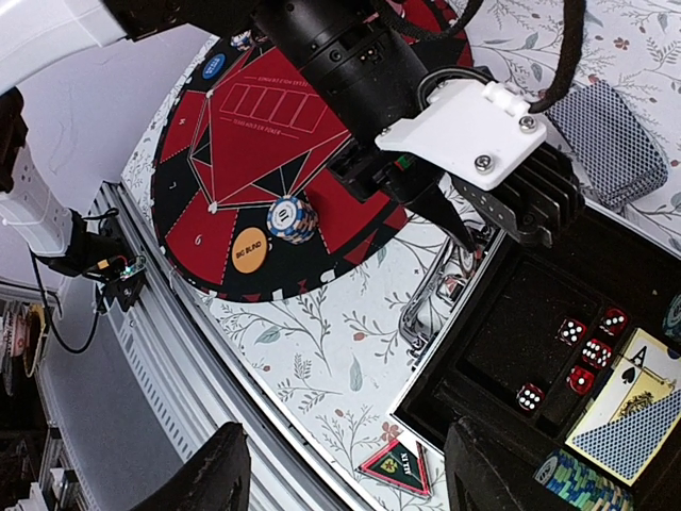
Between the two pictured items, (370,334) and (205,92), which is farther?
(205,92)

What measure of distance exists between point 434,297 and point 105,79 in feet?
2.159

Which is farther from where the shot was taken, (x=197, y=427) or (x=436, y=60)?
(x=197, y=427)

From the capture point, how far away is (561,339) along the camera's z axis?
0.718 ft

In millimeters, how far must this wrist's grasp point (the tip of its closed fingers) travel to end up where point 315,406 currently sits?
229

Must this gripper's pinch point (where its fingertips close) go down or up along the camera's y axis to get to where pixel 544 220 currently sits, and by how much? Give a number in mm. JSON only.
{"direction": "up", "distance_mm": 64}

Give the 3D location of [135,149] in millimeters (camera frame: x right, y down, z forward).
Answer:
(-380, -191, 576)

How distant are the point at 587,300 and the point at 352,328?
190 mm

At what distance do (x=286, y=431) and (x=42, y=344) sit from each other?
0.745 metres

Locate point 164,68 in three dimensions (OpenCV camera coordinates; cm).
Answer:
(-34.3, -35.7, 58.1)

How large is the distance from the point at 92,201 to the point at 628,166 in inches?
33.32

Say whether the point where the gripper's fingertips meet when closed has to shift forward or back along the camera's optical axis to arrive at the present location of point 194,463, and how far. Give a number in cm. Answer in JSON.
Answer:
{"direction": "back", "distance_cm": 2.5}

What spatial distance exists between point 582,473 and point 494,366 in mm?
102

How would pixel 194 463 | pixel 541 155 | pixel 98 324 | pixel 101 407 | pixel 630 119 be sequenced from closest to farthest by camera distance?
1. pixel 194 463
2. pixel 541 155
3. pixel 630 119
4. pixel 101 407
5. pixel 98 324

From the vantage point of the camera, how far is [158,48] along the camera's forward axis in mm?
547

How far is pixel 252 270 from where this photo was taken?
36.6cm

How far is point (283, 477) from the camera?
0.302 metres

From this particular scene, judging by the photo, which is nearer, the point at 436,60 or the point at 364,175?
the point at 364,175

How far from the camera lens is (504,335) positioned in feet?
0.788

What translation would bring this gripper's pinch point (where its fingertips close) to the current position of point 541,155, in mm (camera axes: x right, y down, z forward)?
(73, -89, 26)

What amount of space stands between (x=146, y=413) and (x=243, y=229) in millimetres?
293

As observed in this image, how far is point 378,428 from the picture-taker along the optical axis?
10.81 inches

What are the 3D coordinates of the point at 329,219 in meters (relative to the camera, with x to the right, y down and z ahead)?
(-0.012, -0.031, 0.336)

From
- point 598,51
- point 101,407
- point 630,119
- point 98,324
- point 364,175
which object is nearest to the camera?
point 364,175

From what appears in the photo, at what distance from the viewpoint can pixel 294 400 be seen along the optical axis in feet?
1.036

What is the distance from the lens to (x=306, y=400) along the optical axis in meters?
0.311

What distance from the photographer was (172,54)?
1.884 feet
